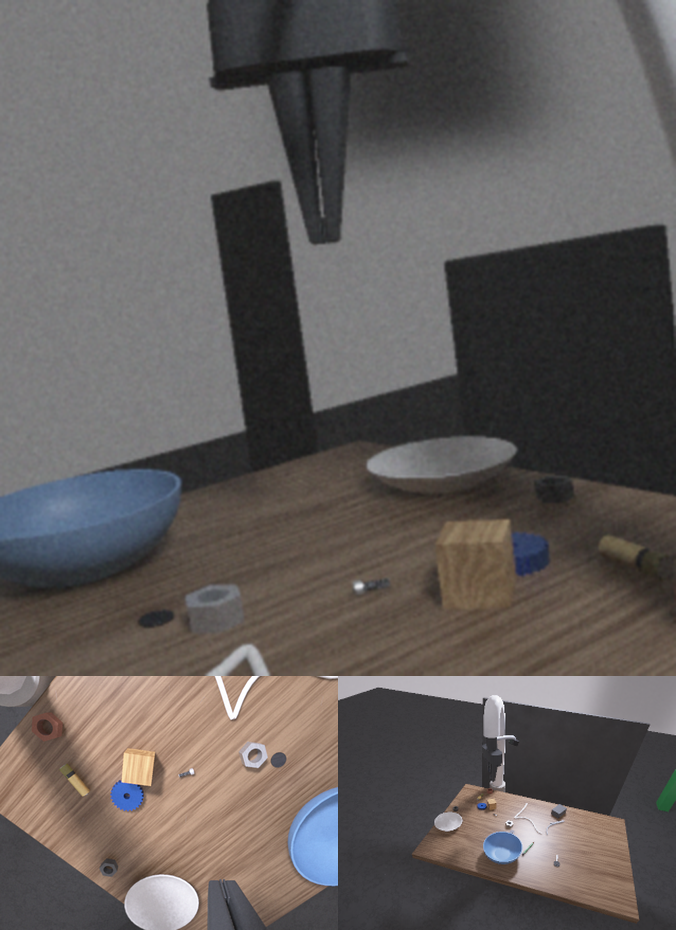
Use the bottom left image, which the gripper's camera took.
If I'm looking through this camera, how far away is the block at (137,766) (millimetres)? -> about 317 mm
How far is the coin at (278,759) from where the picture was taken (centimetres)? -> about 35.7 cm
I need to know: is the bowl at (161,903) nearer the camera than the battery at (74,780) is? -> no
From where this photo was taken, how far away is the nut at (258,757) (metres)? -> about 0.348 m
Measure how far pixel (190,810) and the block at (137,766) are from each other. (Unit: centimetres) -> about 11.7 cm
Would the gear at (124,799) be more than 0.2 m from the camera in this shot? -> yes
